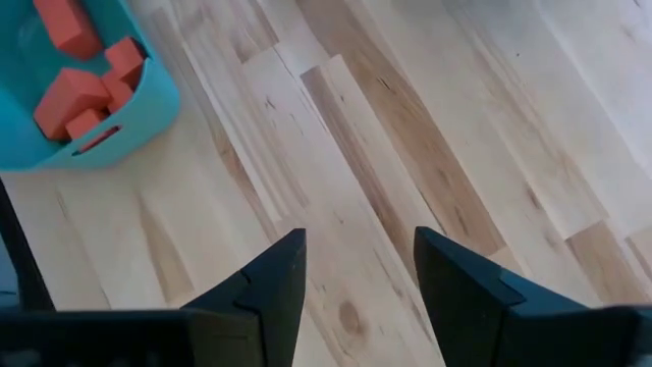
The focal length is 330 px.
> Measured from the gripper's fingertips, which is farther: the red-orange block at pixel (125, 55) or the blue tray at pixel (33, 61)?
The blue tray
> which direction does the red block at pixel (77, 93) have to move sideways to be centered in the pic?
Right
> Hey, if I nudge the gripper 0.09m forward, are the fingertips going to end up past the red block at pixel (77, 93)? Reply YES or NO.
NO
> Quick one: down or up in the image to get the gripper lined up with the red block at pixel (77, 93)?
Up
